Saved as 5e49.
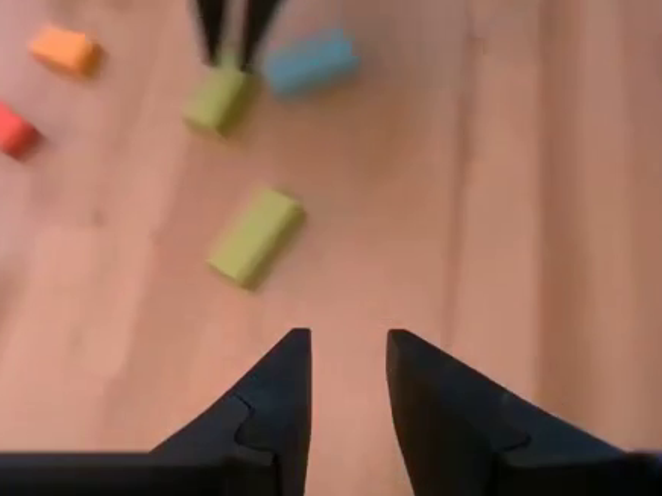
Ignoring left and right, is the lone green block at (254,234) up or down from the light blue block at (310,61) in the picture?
down
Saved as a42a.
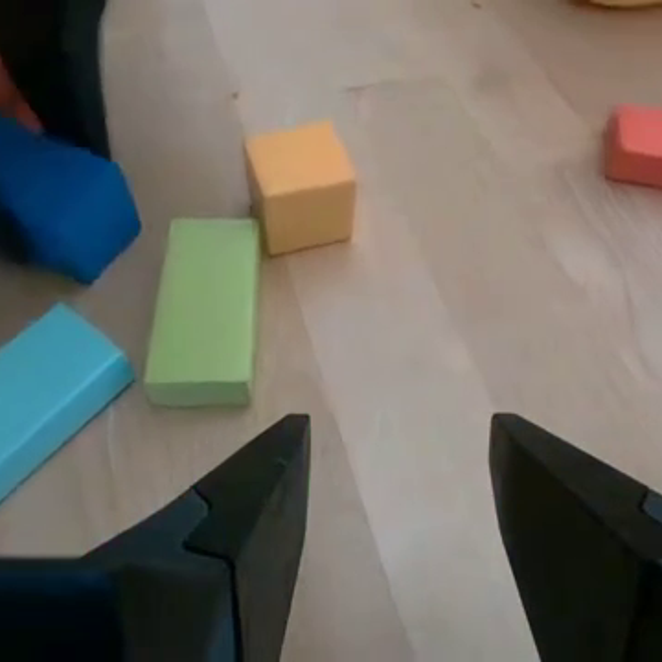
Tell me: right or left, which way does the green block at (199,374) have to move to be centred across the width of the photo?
right
